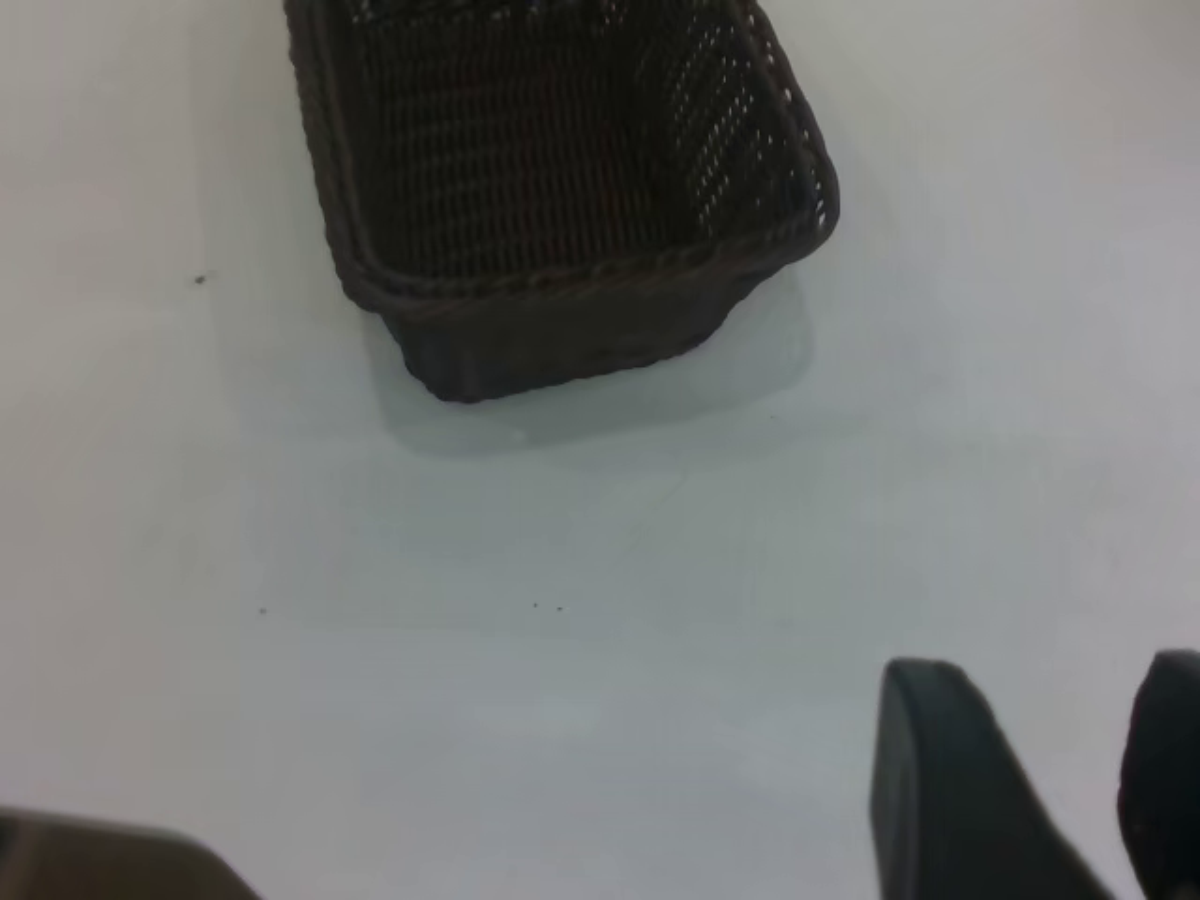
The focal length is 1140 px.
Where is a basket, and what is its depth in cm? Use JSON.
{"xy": [559, 182], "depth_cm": 57.4}
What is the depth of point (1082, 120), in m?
0.62
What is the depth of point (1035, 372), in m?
0.53
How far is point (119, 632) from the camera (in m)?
0.45
